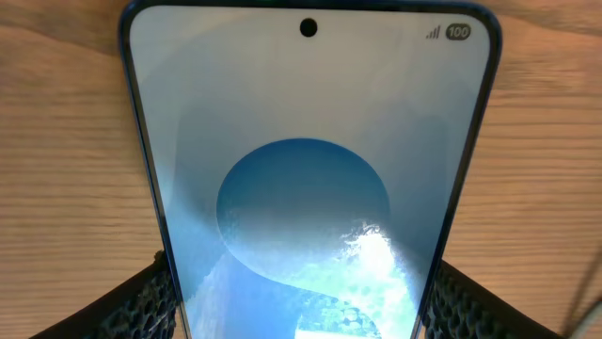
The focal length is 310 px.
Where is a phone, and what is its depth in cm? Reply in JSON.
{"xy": [310, 100], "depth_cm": 6.5}
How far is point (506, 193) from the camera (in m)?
0.12
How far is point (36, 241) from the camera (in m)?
0.11
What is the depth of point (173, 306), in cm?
9.6
